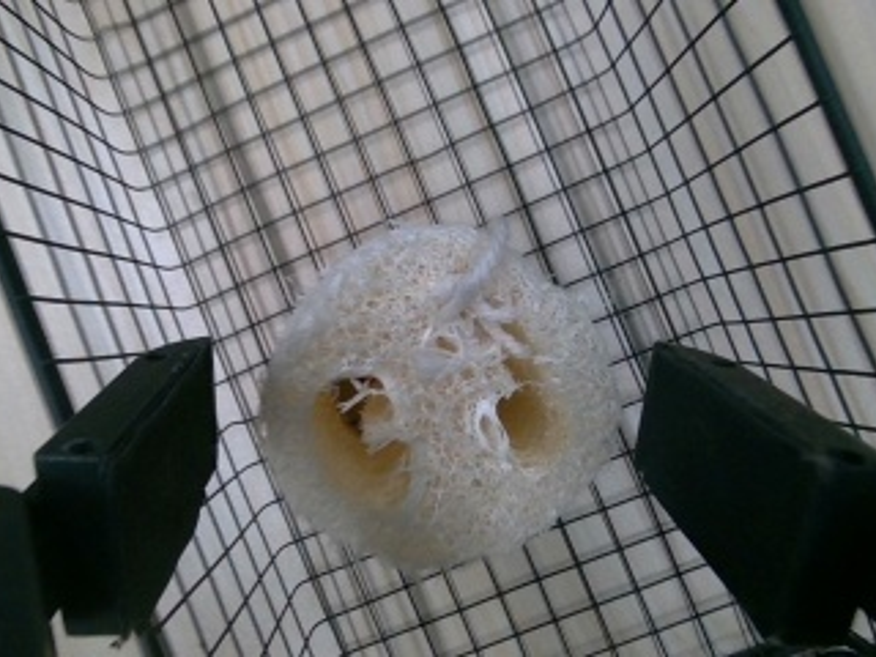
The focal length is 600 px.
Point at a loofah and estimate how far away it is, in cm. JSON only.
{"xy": [442, 398], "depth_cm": 10.0}
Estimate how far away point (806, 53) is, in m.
0.104
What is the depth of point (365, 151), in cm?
18.2
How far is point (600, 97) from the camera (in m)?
0.177
